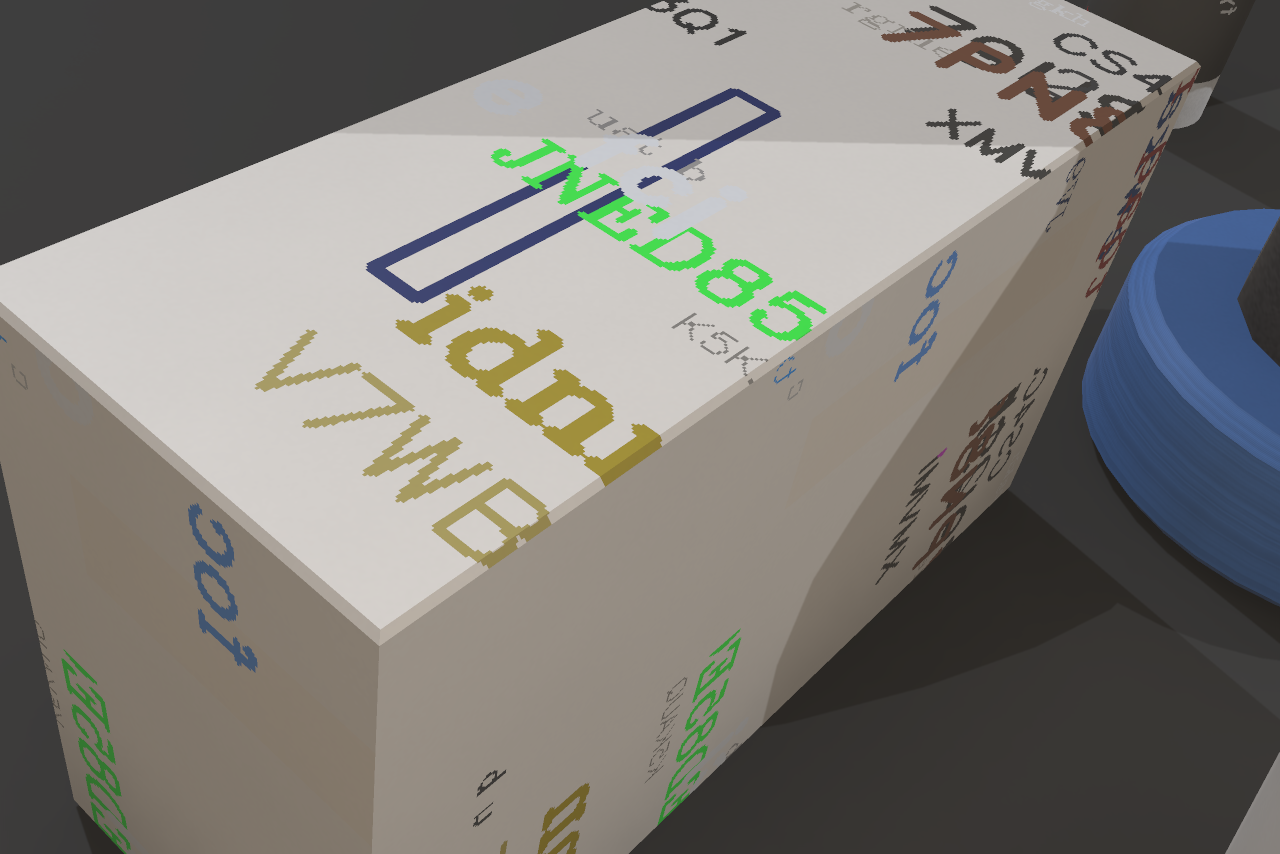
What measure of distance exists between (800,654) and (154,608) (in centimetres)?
11.3

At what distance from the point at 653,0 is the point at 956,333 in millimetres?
259

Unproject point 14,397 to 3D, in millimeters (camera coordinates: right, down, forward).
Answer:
(-66, -3, 150)

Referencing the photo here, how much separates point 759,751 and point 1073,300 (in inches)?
3.70

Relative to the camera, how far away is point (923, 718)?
244mm

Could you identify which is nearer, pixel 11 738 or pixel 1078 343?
pixel 11 738

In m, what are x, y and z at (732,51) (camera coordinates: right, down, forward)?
(0.013, -0.054, 0.205)

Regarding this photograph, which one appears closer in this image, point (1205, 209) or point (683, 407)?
point (683, 407)

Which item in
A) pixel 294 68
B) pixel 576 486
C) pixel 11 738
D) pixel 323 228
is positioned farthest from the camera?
pixel 294 68

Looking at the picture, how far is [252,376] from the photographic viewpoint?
14.0 cm

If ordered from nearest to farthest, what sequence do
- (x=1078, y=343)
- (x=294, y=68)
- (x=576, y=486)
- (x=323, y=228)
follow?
(x=576, y=486) → (x=323, y=228) → (x=1078, y=343) → (x=294, y=68)

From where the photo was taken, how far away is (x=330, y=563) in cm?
12.4

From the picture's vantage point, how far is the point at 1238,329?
28.3cm

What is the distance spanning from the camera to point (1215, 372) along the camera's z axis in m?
0.271

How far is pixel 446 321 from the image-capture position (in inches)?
5.93

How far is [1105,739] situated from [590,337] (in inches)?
5.61

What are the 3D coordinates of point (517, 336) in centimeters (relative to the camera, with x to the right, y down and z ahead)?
(-1.3, -1.0, 15.0)

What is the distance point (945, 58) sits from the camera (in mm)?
213

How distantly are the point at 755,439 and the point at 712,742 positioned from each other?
74mm

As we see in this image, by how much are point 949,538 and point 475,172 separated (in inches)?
5.42

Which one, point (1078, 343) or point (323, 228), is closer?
point (323, 228)

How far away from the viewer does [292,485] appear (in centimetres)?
13.0

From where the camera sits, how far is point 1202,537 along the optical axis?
0.903ft
